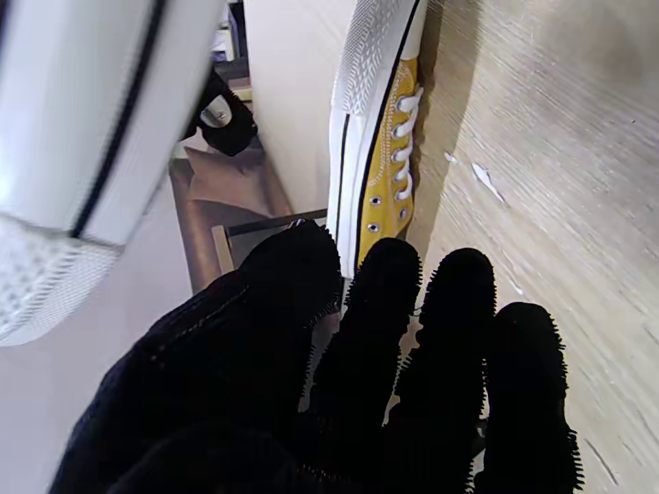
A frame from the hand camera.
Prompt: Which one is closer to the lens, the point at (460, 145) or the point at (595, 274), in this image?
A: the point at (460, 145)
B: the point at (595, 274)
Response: B

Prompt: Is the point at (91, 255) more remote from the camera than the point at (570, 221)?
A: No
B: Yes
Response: A

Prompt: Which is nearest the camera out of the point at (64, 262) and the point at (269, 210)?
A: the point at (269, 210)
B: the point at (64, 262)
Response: B

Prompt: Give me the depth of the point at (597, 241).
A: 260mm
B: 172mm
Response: B

